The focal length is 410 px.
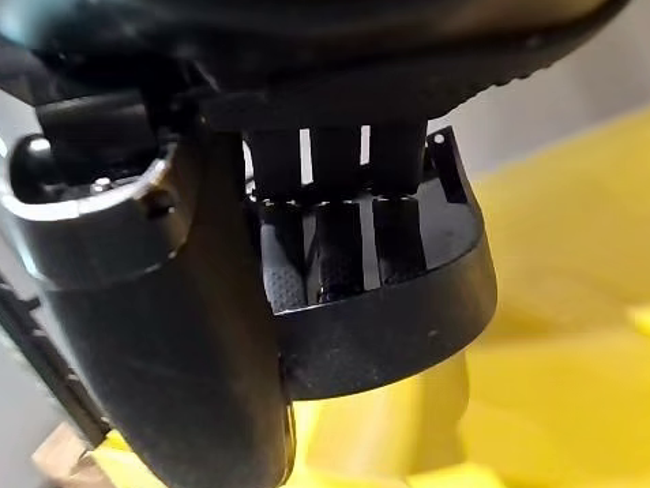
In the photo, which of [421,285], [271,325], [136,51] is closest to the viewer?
[136,51]

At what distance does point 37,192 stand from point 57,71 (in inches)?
0.75

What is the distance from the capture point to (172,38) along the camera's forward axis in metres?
0.05

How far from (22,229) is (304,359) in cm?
7.4

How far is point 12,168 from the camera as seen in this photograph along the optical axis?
6.1 centimetres

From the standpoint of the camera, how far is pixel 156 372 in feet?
0.23

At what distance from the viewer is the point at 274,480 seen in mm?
95

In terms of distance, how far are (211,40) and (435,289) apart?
0.09m

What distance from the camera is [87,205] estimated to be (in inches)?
2.26

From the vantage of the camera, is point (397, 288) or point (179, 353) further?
point (397, 288)

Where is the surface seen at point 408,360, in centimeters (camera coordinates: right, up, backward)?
(2.2, -3.2, -11.6)

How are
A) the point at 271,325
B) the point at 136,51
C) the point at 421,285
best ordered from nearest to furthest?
1. the point at 136,51
2. the point at 271,325
3. the point at 421,285

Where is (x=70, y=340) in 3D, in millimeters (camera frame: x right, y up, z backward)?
(-44, -16, -67)

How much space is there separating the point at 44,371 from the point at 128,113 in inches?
19.92

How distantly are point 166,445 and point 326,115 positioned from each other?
7.1cm

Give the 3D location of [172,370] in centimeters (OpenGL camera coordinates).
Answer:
(-2.8, -2.3, -7.2)

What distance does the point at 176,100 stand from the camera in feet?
0.20

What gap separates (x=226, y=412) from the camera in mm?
80

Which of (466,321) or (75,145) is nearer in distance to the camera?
(75,145)

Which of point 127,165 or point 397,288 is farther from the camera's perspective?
point 397,288

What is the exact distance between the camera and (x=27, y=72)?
59 millimetres

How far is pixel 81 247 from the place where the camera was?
5.8cm
